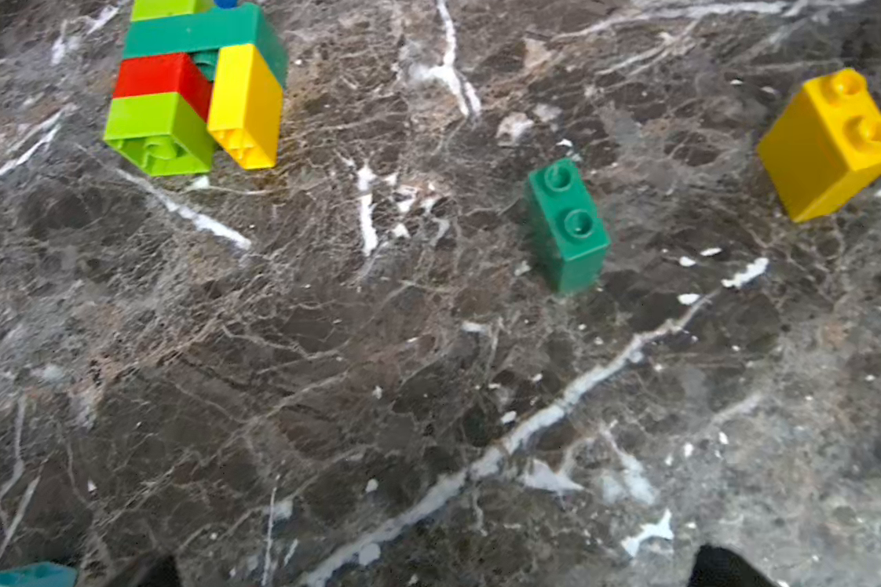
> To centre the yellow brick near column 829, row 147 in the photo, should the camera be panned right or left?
right
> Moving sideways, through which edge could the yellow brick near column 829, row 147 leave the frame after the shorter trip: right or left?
right
